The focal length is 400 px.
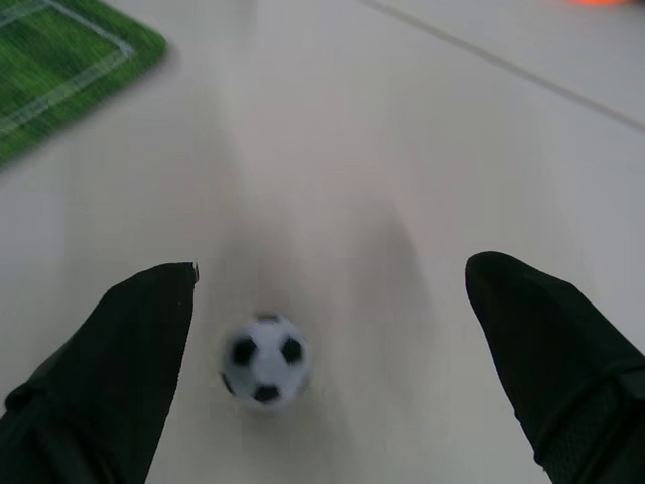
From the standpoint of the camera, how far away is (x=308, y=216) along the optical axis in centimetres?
14.5

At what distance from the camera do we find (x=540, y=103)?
20.0 cm

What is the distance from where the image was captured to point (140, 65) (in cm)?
17.0

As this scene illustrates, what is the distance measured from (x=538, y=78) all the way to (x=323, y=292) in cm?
17.6

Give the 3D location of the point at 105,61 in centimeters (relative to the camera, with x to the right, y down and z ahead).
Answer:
(-9.0, -7.7, 16.8)

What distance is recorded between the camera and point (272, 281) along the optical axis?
5.09 inches

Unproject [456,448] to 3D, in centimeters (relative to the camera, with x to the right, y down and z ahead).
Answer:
(3.8, 5.6, 10.7)

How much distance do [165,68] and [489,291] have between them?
15.8cm

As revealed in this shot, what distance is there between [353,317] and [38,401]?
8.8 centimetres

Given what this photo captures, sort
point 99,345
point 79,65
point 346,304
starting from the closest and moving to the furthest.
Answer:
point 99,345, point 346,304, point 79,65

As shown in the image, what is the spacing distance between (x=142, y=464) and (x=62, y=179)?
107 mm

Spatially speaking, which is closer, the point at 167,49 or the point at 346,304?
the point at 346,304

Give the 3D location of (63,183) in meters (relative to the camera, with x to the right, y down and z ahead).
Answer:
(-0.087, -0.020, 0.135)

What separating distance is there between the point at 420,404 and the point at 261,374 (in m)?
0.051

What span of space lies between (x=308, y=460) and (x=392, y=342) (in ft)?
0.138

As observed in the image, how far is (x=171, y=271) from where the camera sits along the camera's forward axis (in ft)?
0.288

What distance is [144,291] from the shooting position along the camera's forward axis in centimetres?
7.4

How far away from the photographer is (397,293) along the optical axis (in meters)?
0.133

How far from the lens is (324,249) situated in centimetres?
13.9

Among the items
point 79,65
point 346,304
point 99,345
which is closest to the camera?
point 99,345

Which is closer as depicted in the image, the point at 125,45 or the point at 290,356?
the point at 290,356

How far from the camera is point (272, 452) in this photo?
0.098m

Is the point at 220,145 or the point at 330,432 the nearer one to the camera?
the point at 330,432
